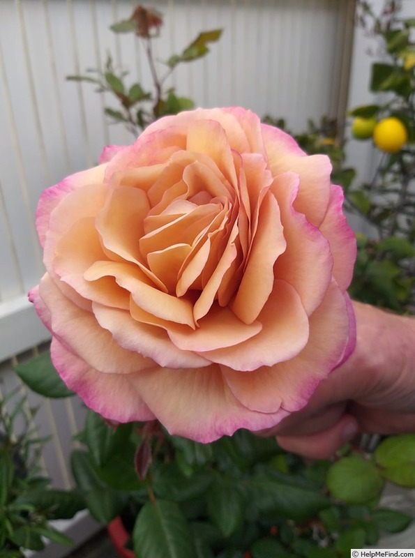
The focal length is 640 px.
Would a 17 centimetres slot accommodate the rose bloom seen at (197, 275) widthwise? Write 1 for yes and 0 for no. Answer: 1
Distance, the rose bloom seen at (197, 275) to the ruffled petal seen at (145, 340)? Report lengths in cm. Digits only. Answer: 3.0
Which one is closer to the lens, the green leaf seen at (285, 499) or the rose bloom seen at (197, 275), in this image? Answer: rose bloom
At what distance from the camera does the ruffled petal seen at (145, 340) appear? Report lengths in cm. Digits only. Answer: 22.8
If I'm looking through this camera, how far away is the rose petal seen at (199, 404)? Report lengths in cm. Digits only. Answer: 24.0
